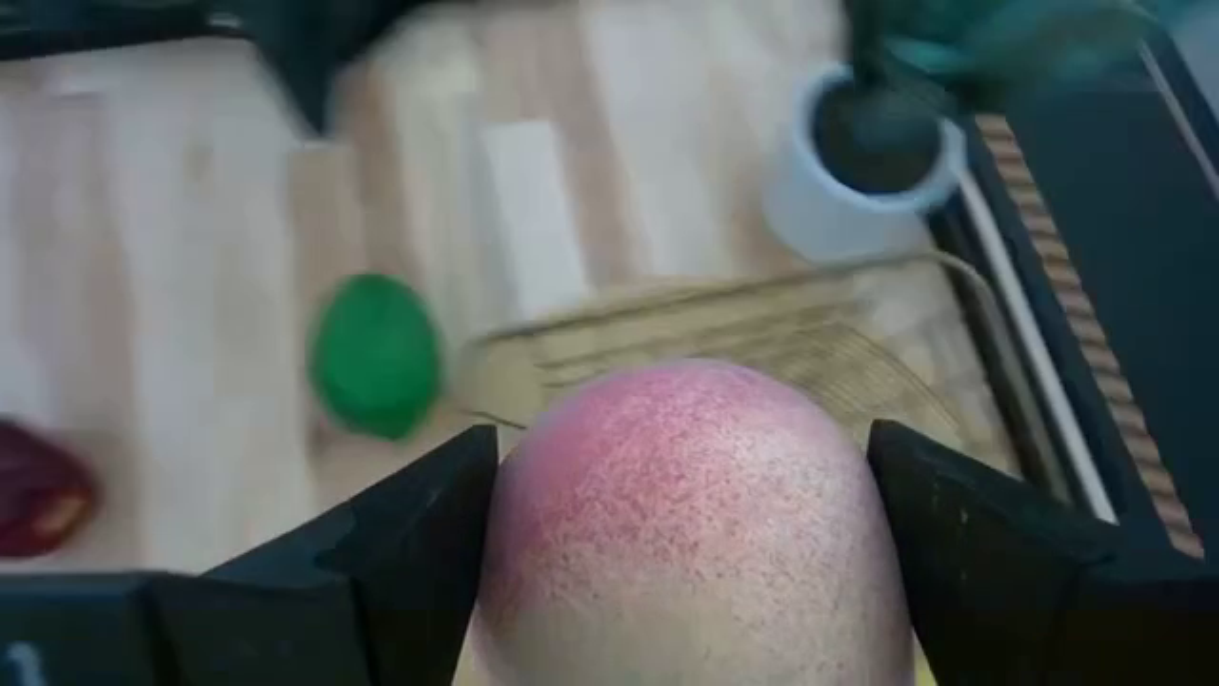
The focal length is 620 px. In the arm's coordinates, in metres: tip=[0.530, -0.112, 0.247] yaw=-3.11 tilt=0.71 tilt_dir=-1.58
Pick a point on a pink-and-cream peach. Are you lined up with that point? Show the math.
Pink-and-cream peach: at (696, 515)
Spot straight below the gripper: (672, 450)
Offset right in the picture ≈ 0.001 m
Offset up in the picture ≈ -0.013 m
Picture right, in the arm's axes = (cos(yaw), sin(yaw)) = (cos(-3.11), sin(-3.11)) = (-1.000, -0.032)
Picture up, in the arm's axes = (-sin(yaw), cos(yaw)) = (0.032, -1.000)
Move = offset right × picture right + offset up × picture up = 0.001 × (-1.000, -0.032) + (-0.013) × (0.032, -1.000) = (-0.001, 0.013) m
New position = tip + move = (0.530, -0.112) + (-0.001, 0.013) = (0.529, -0.099) m
Distance to move = √((-0.001)² + 0.013²) = 0.013 m
Lined up (within 0.02 m)? 0.013 < 0.02, so yes
